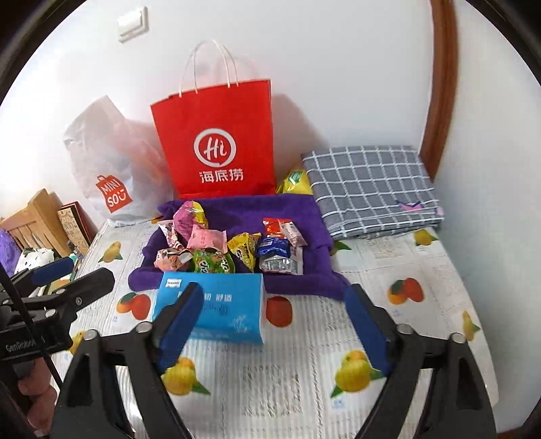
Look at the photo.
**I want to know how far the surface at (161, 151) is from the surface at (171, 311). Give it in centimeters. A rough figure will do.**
51 cm

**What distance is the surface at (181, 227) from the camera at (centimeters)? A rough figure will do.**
36 cm

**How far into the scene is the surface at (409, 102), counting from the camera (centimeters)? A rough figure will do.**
40 cm

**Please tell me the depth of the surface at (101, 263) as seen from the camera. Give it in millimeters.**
361 mm

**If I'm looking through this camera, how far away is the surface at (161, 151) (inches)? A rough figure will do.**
18 in

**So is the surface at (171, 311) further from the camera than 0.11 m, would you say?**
no

